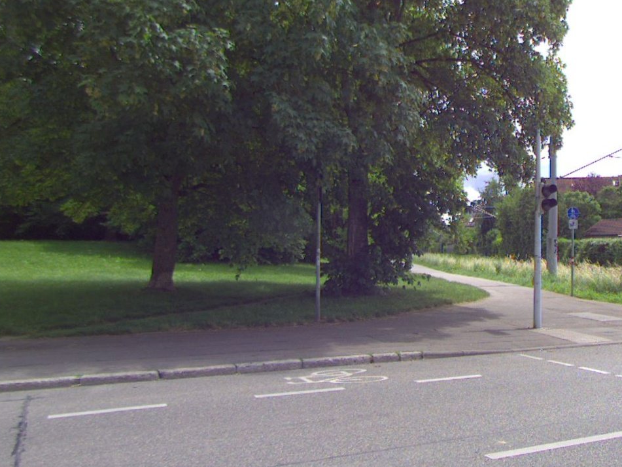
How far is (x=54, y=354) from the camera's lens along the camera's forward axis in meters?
9.27

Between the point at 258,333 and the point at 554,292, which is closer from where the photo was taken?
the point at 258,333

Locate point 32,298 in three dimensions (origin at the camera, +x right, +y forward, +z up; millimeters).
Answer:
(-5583, 14172, -1301)

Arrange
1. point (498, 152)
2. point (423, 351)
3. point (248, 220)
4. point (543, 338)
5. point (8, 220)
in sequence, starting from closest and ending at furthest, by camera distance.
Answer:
1. point (423, 351)
2. point (543, 338)
3. point (248, 220)
4. point (498, 152)
5. point (8, 220)

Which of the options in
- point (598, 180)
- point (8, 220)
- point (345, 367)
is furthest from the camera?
point (598, 180)

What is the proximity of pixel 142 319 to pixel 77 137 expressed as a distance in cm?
324

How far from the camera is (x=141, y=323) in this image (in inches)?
469

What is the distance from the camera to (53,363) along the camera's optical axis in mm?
8677

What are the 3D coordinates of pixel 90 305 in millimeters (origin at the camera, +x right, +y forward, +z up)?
(-4330, 13710, -1391)

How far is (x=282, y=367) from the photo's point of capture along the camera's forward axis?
877cm

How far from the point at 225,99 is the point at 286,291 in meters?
6.33

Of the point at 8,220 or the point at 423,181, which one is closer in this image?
the point at 423,181

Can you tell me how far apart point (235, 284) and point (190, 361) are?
9.88 meters

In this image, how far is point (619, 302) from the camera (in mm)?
17206

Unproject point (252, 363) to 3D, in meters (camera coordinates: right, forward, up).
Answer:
(-0.76, 8.87, -1.69)

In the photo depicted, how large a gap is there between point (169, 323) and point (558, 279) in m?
16.8

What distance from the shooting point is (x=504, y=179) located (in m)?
16.7

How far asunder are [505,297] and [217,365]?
38.4ft

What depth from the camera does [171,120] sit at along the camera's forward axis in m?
11.5

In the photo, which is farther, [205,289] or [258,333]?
[205,289]

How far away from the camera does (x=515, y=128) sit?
15201mm

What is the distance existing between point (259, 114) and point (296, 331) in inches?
145

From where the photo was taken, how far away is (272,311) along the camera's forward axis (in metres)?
13.0
